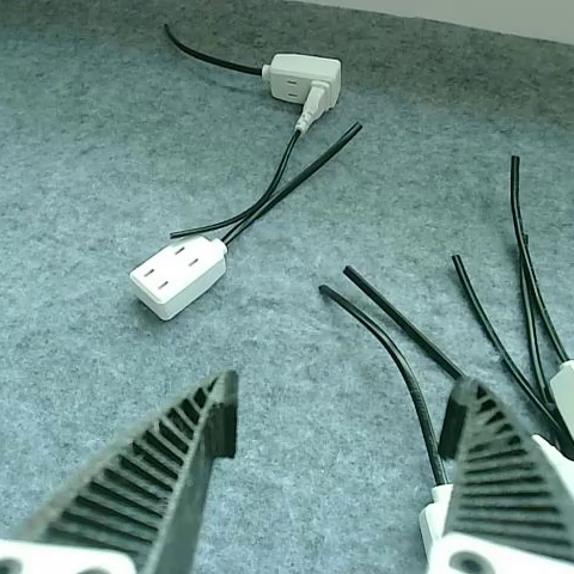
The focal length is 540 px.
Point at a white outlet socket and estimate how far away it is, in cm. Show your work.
Position in the image: (179, 275)
Endpoints: (143, 302), (220, 240)
Size in the image = sqrt((220 - 143)^2 + (302 - 240)^2) = 99 px
Actual size: about 5.6 cm
Distance from the camera = focal length * actual size / size in the image = 540 * 5.6 / 99 = 30.5 cm
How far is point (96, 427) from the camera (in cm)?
27.5
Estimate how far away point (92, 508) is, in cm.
8.5
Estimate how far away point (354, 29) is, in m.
0.441
